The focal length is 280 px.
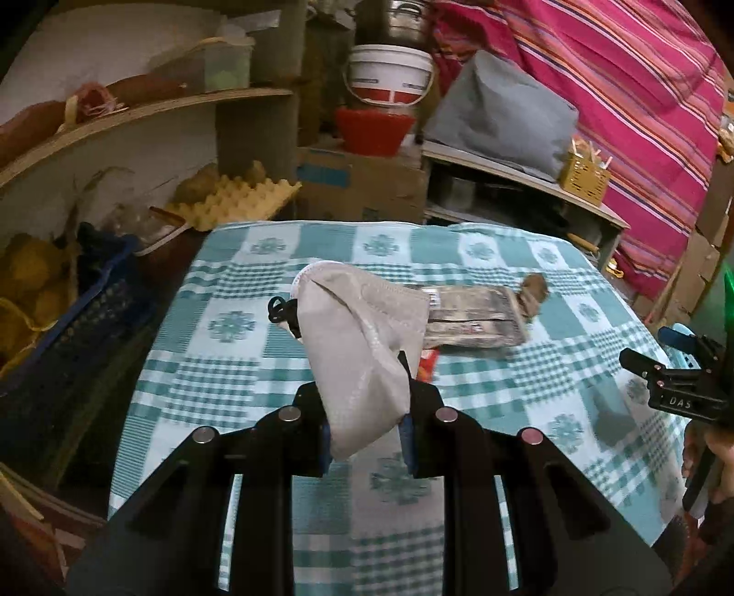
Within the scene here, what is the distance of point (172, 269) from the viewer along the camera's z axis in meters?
0.40

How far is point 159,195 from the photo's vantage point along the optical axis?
524mm

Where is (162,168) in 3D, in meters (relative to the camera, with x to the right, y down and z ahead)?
(-0.493, -0.298, 0.502)

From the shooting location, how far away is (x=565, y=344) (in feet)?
0.92

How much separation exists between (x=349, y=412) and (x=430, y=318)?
0.659ft

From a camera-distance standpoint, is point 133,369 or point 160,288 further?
point 160,288

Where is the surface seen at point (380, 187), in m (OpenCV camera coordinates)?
(0.036, -0.269, 0.698)

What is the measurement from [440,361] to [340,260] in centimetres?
18.5

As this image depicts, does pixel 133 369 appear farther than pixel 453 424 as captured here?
Yes

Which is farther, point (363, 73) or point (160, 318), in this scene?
point (363, 73)

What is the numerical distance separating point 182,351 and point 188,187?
1.613 ft

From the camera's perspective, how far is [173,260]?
397 millimetres

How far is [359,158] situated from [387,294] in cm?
64.8

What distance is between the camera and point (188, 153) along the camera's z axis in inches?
22.80

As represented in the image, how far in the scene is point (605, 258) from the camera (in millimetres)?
748

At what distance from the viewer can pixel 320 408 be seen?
3.23 inches

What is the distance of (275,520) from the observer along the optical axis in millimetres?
40
